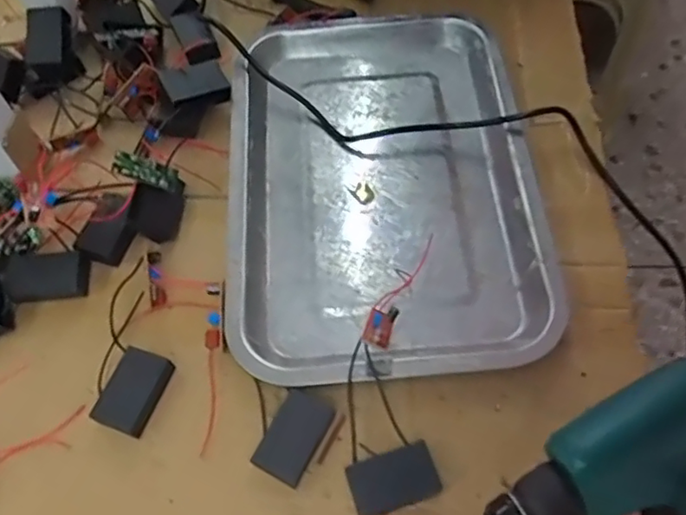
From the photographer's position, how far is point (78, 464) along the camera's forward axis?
35.2 cm

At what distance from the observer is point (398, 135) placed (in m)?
0.450

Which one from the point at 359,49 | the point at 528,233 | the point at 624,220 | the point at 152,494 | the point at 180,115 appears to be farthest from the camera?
the point at 624,220

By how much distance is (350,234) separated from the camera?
417 mm

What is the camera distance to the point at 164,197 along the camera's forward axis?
41.8 cm

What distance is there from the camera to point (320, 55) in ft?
1.660

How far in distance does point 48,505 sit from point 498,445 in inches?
10.28

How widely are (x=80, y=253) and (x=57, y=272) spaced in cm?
1.9

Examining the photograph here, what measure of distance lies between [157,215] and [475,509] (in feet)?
0.913

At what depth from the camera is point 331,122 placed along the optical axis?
46.9 cm

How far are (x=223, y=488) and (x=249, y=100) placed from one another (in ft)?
0.951

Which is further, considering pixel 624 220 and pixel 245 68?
pixel 624 220

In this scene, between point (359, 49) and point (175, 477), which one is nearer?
point (175, 477)

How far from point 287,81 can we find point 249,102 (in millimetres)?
37

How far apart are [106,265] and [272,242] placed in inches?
4.59

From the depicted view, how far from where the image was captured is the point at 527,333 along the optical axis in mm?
368

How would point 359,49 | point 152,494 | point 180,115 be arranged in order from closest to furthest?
point 152,494 < point 180,115 < point 359,49

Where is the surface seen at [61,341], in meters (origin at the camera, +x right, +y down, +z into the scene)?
(-0.182, 0.054, 0.387)

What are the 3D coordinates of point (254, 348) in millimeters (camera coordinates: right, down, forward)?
(-55, 56, 369)

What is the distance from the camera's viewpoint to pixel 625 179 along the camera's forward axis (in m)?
1.445

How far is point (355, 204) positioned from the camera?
0.428m

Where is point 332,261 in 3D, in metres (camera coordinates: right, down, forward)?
(-0.007, 0.003, 0.408)
